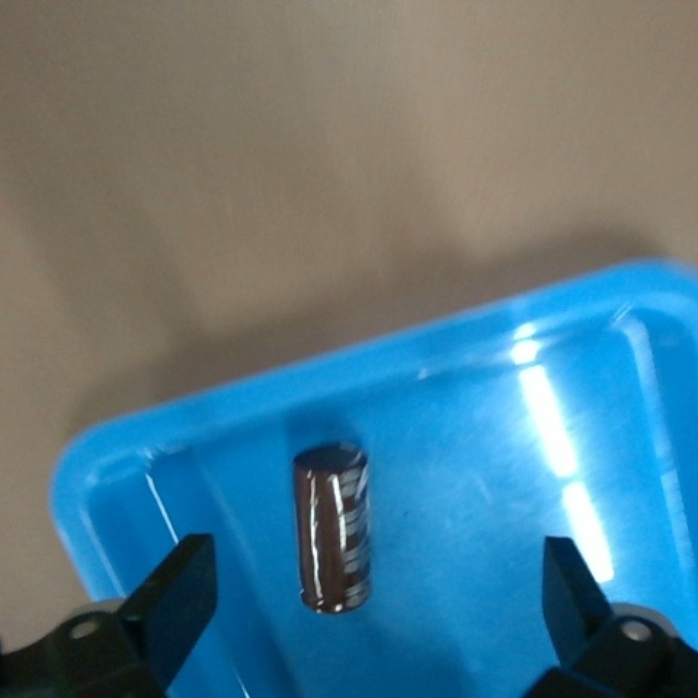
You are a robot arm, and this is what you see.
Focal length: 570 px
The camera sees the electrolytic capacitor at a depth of 21.2 cm.
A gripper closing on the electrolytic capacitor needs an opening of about 2.8 cm.
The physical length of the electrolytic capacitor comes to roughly 6.8 cm.
